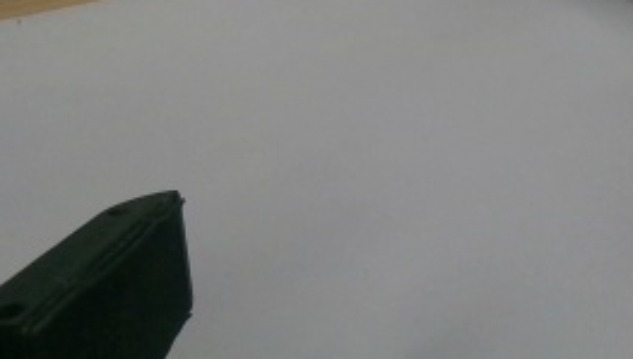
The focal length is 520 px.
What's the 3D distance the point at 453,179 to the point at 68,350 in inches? 7.2
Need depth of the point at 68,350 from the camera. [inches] 2.5
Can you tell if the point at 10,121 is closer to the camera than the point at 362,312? No
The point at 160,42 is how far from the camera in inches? 12.5
